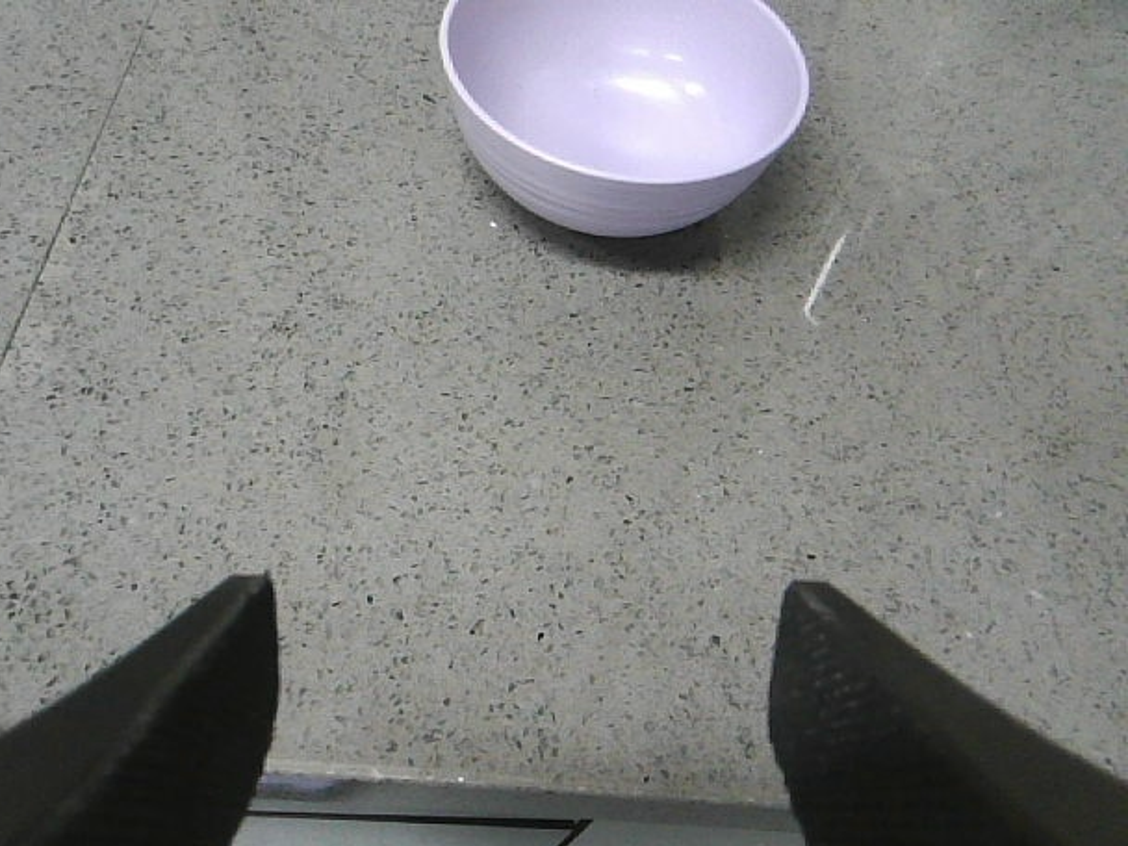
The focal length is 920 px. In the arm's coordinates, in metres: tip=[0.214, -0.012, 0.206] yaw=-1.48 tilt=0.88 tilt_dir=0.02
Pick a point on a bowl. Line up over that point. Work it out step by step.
Bowl: at (622, 119)
Going straight down, the gripper lands at: (473, 795)
Offset right in the picture ≈ 0.053 m
Offset up in the picture ≈ 0.263 m
Picture right, in the arm's axes = (cos(yaw), sin(yaw)) = (cos(-1.48), sin(-1.48)) = (0.091, -0.996)
Picture up, in the arm's axes = (-sin(yaw), cos(yaw)) = (0.996, 0.091)
Move = offset right × picture right + offset up × picture up = 0.053 × (0.091, -0.996) + 0.263 × (0.996, 0.091) = (0.267, -0.029) m
Goal = tip + move = (0.214, -0.012) + (0.267, -0.029) = (0.481, -0.041) m
Distance to move = √(0.267² + (-0.029)²) = 0.269 m
Already lined up (within 0.02 m)? 0.269 ≥ 0.02, so no
